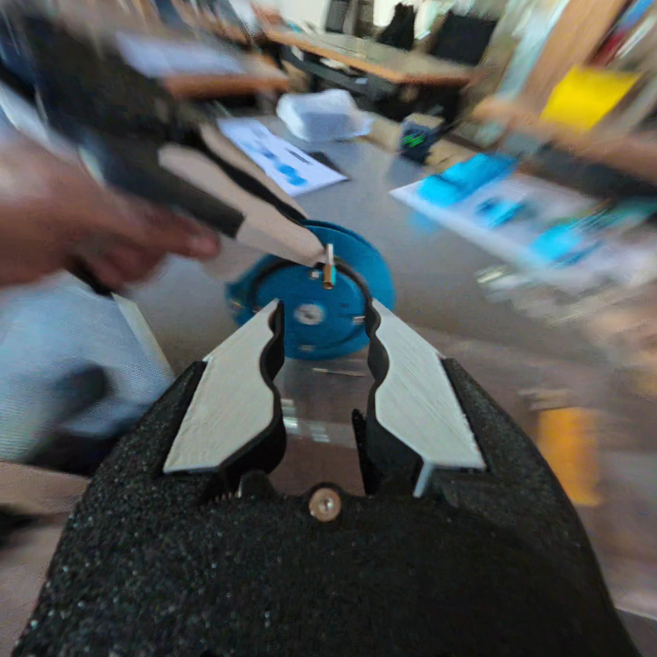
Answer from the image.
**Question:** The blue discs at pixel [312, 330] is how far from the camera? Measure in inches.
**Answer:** Around 8.6 inches.

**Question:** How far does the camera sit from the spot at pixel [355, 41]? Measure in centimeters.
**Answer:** Around 186.0 centimeters.

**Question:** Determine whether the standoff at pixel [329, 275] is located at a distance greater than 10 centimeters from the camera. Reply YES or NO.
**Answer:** YES.

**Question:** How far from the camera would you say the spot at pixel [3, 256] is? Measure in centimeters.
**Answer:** Around 13.7 centimeters.

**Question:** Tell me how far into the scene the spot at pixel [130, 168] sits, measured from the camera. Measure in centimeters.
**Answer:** Around 10.6 centimeters.

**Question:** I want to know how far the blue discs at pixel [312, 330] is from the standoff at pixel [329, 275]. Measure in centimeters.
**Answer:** Around 7.6 centimeters.

